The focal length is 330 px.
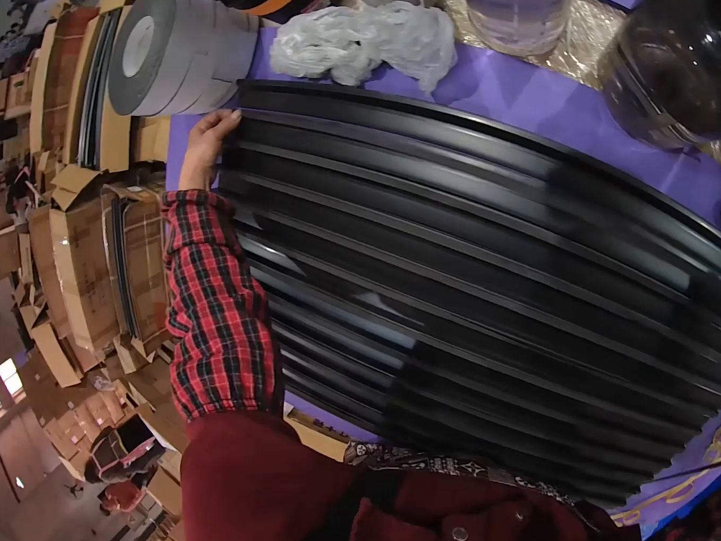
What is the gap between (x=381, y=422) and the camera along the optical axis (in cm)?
46.6

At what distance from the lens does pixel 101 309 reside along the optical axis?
1.415 metres

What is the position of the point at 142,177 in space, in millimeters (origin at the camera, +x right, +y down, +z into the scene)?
(-1199, -501, 1442)

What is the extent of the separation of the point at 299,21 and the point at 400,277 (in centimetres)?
28.8

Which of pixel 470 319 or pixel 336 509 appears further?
pixel 470 319

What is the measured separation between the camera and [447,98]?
28.4 centimetres

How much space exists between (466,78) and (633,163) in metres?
0.183

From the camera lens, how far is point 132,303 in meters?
1.439

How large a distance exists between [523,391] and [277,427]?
0.277 m

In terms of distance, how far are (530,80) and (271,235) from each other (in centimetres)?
35.4

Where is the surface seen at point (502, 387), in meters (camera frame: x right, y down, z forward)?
(0.165, 0.139, 0.342)

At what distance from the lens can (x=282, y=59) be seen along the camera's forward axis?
0.261 meters

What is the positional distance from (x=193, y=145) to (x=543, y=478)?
25.81 inches

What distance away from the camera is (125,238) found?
3.944ft

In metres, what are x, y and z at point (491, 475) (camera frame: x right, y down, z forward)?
(0.105, 0.172, 0.219)

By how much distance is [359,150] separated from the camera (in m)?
0.332

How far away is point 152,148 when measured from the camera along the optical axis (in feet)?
4.295

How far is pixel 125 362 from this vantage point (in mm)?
1892

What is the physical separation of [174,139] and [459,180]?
0.480 m
